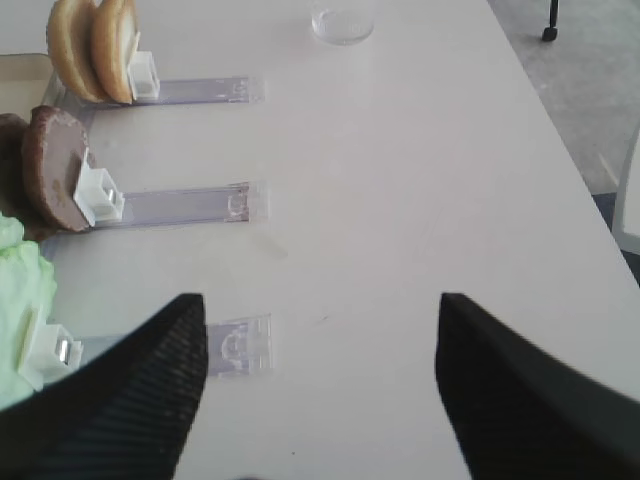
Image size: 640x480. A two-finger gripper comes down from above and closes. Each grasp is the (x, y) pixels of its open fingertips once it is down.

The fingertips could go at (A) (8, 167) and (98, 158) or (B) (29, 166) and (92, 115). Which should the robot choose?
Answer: A

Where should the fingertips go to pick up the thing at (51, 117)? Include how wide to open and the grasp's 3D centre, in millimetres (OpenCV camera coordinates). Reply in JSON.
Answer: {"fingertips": [[12, 161], [97, 163]], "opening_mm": 59, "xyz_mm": [-187, -43, 344]}

